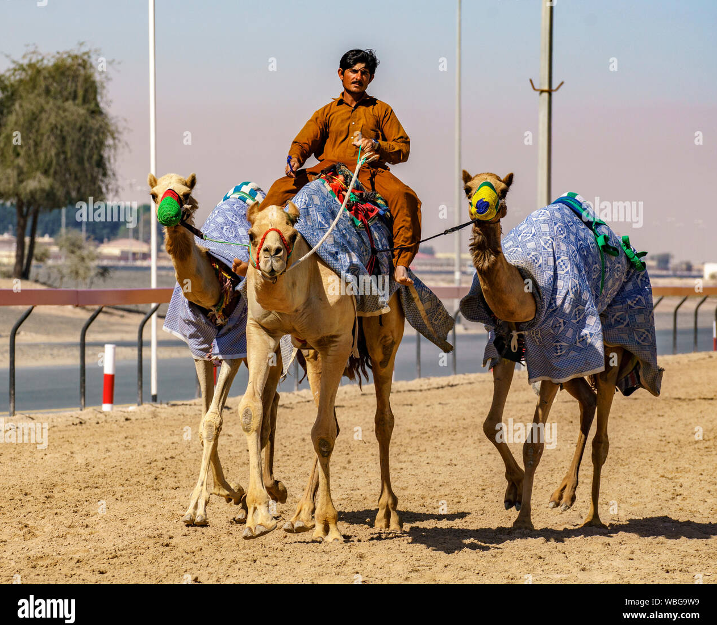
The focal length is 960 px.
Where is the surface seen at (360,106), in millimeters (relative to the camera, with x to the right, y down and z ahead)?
(14, -1493, 6969)

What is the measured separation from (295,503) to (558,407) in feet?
19.6

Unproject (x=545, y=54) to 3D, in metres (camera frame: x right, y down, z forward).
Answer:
(2.76, -3.82, 14.23)

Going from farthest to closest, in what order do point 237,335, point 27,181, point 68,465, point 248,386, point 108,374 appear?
1. point 27,181
2. point 108,374
3. point 68,465
4. point 237,335
5. point 248,386

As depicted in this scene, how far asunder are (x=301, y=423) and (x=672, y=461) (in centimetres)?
434

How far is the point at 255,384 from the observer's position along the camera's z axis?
5.55 meters

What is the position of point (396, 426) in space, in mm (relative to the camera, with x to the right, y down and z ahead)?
(451, 1362, 11476)

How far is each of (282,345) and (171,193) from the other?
1.34 meters

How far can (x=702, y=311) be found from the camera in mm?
53125

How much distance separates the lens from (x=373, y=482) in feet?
27.8

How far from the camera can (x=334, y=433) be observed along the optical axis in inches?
239

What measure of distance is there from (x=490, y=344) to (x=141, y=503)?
9.78 feet

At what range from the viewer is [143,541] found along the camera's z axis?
636 cm

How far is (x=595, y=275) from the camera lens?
7.11m

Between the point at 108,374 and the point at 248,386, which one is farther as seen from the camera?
the point at 108,374

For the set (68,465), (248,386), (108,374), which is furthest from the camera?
(108,374)

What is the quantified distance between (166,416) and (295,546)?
19.2 feet

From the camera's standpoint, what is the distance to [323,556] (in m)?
5.86

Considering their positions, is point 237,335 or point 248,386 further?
point 237,335

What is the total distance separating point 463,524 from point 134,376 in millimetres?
12450

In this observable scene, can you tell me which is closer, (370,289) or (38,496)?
(370,289)

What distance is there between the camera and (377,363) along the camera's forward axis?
7.00 m

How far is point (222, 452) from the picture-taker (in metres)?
9.65
